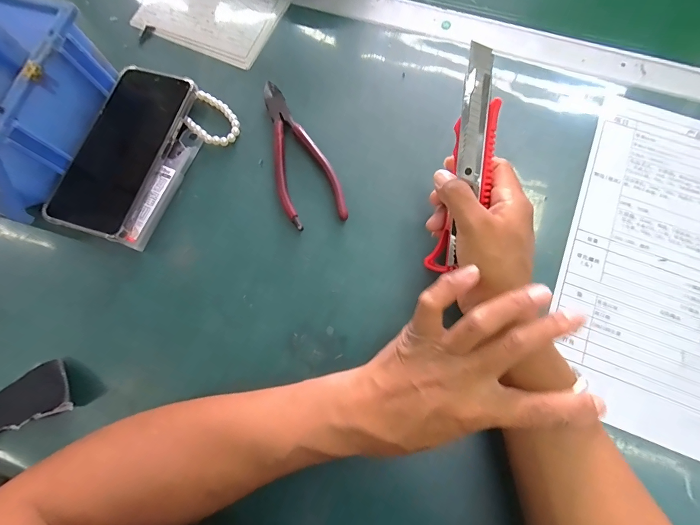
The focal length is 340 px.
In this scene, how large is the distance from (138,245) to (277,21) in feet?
0.903

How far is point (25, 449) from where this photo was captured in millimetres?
276

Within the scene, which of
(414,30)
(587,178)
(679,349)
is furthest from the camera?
(414,30)

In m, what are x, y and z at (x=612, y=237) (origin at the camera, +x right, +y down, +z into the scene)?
(0.230, -0.022, 0.299)

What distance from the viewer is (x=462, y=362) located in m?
0.202

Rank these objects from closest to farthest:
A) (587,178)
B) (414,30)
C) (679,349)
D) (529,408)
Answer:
(529,408)
(679,349)
(587,178)
(414,30)

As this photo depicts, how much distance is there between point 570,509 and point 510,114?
1.017ft

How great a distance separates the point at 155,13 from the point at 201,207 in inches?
9.57

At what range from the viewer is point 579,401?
190 mm

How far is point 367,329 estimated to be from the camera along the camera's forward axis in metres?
0.282

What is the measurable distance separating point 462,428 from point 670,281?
0.239 meters

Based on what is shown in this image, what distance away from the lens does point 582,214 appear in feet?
0.997

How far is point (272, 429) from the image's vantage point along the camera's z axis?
0.217 metres

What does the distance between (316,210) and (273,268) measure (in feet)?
0.213

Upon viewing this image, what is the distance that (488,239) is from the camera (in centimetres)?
22.3

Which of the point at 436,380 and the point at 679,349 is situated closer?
the point at 436,380

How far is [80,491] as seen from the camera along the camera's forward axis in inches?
7.73

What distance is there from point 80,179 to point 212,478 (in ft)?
0.945

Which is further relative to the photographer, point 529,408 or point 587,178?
point 587,178

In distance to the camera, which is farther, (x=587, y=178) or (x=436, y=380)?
(x=587, y=178)

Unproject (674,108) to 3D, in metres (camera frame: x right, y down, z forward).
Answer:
(0.317, -0.151, 0.329)

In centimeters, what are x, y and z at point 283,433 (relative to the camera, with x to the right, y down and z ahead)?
(-4.2, 10.7, 21.5)

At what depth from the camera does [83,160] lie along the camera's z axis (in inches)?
12.28
